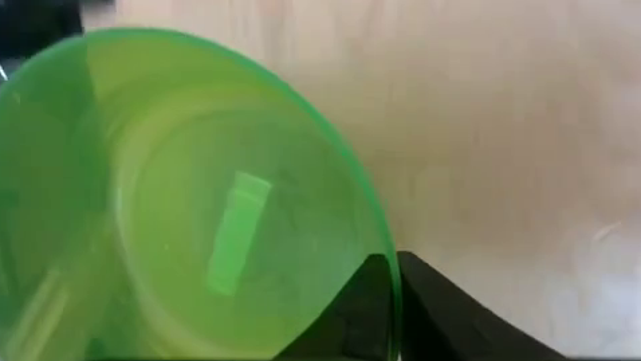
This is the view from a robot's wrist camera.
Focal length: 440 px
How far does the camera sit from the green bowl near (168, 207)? Maybe 0.147 m.
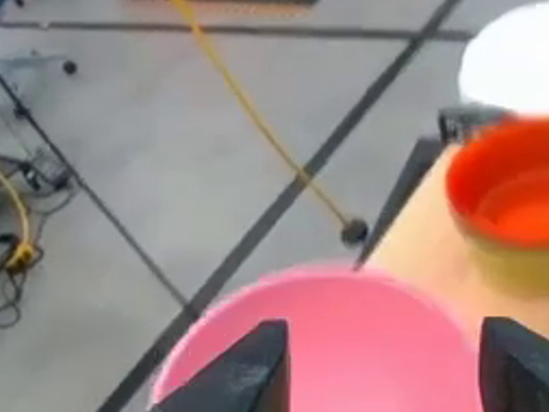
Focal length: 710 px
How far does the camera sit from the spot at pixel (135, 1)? Maybe 4.185 m.
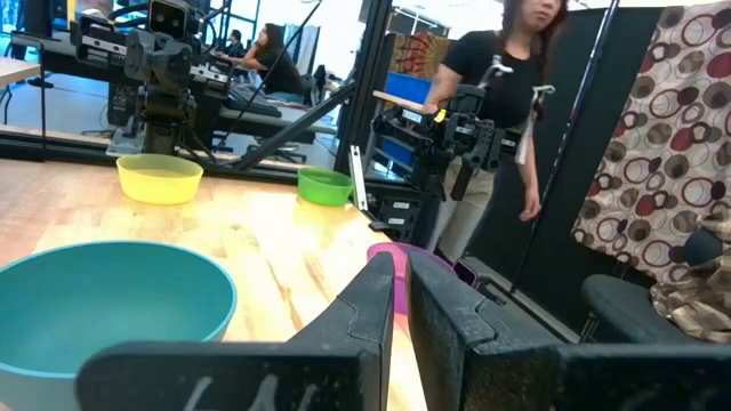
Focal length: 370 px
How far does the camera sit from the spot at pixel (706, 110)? Maybe 1.456 m.
